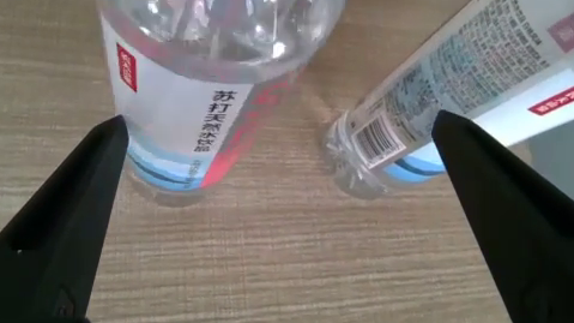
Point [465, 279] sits 26.8 cm from the camera.
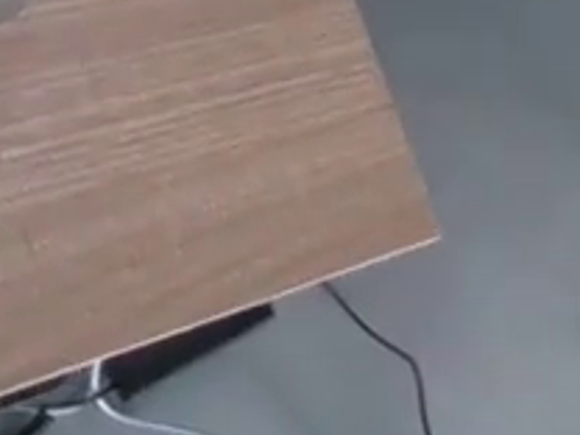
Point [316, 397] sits 114.2 cm from the camera.
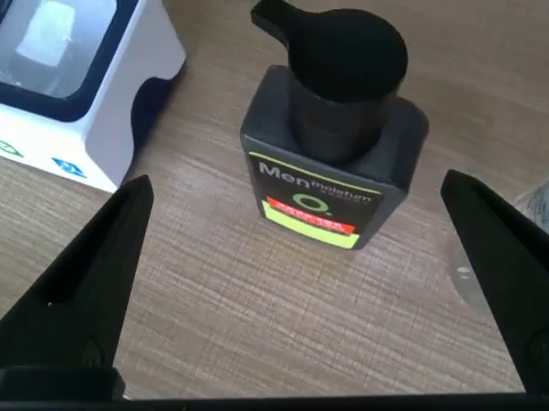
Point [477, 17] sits 27.3 cm from the camera.
